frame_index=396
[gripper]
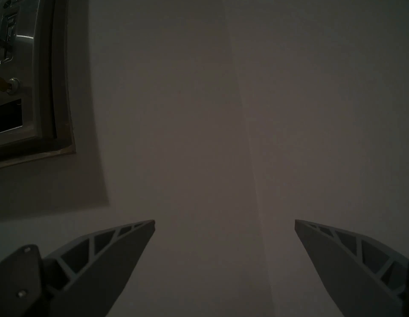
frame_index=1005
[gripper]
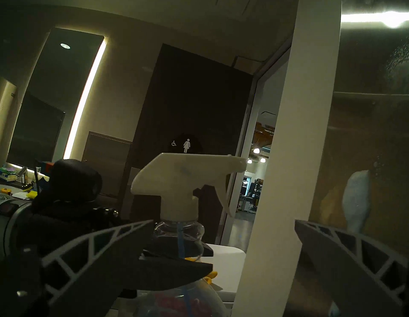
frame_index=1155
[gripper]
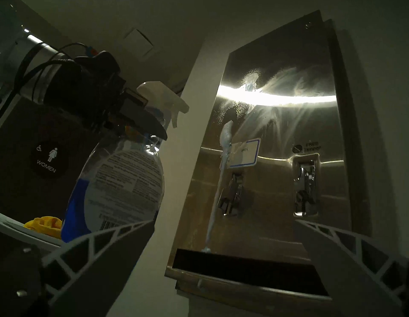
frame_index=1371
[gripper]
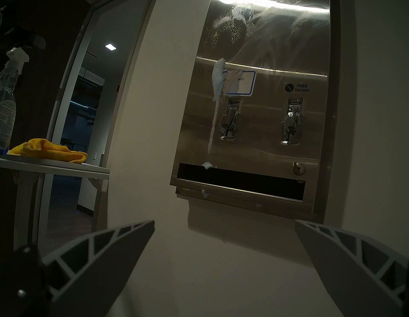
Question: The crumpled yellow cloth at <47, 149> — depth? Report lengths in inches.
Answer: Around 22.2 inches

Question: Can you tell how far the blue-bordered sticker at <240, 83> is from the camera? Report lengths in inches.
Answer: Around 16.8 inches

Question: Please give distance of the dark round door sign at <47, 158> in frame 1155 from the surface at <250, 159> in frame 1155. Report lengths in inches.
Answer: Around 69.8 inches

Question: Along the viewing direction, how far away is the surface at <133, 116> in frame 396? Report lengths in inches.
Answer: Around 11.8 inches

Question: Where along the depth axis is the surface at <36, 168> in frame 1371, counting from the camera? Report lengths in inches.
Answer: Around 18.8 inches

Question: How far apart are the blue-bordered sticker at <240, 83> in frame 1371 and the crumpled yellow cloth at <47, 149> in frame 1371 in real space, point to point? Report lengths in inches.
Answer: Around 21.8 inches

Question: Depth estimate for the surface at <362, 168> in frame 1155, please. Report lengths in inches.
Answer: Around 10.9 inches

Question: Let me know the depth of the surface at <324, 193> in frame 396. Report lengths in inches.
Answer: Around 10.0 inches

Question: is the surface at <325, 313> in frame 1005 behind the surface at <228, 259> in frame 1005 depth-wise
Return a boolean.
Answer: False

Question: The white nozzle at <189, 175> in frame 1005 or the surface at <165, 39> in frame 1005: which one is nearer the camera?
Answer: The white nozzle at <189, 175> in frame 1005

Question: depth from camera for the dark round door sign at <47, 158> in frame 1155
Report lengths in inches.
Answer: Around 61.4 inches

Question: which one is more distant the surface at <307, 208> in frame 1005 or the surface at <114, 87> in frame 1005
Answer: The surface at <114, 87> in frame 1005

